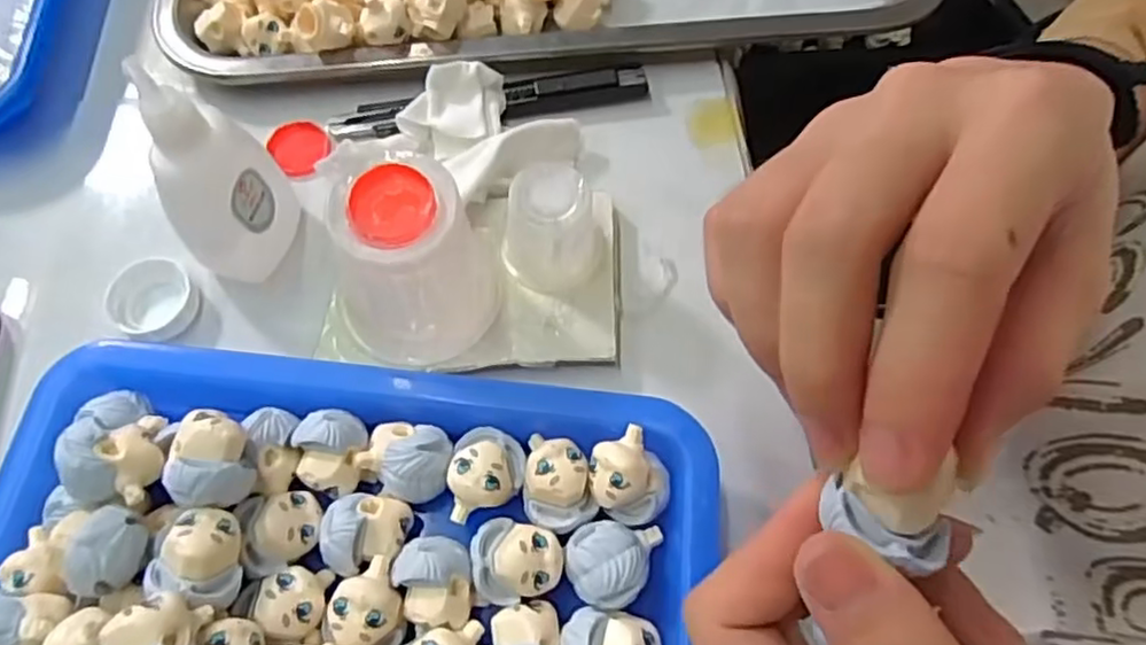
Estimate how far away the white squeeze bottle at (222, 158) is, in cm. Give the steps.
Edge pixels: (124, 64), (280, 267)
Actual size ≈ 8.6 cm
Size in the image = sqrt((280 - 124)^2 + (267 - 64)^2) = 256 px
Focal length ≈ 740 px
Distance = focal length * actual size / size in the image = 740 * 8.6 / 256 = 24.9 cm
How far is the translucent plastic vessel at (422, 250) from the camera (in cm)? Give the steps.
Edge pixels: (418, 157), (416, 367)
Actual size ≈ 6.7 cm
Size in the image = sqrt((418 - 416)^2 + (367 - 157)^2) = 210 px
Distance = focal length * actual size / size in the image = 740 * 6.7 / 210 = 23.6 cm
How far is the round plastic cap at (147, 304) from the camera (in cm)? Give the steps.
Edge pixels: (104, 299), (201, 299)
Actual size ≈ 3.6 cm
Size in the image = 201 - 104 = 97 px
Distance = focal length * actual size / size in the image = 740 * 3.6 / 97 = 27.5 cm
